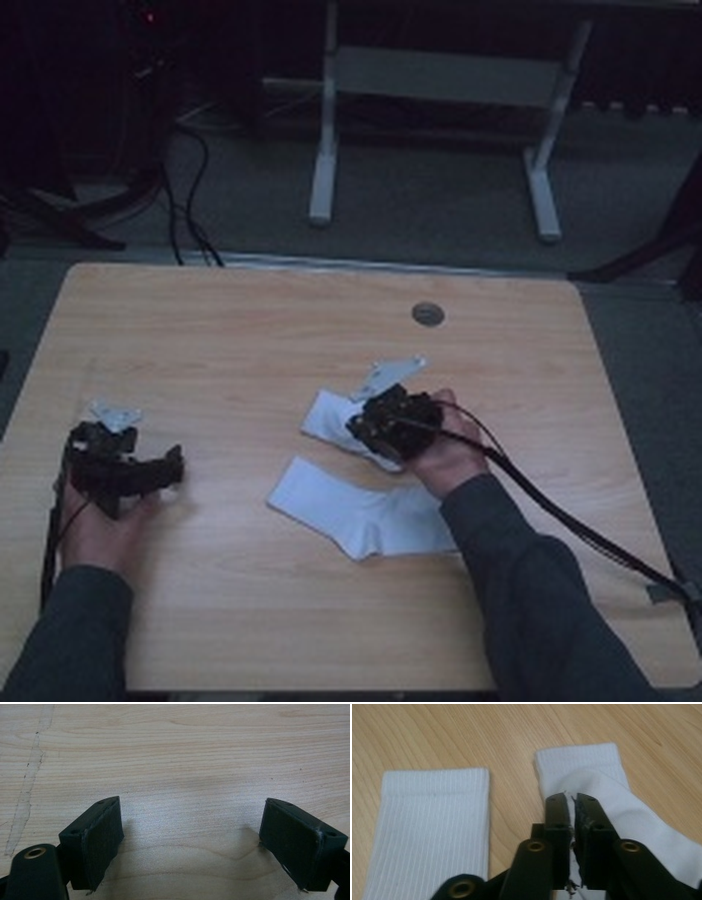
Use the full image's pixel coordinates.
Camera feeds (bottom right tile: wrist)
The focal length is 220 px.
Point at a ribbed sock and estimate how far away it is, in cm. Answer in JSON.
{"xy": [429, 833], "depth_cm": 14.4}
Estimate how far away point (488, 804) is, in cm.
15.8
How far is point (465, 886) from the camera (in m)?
0.06
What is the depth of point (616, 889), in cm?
7.0
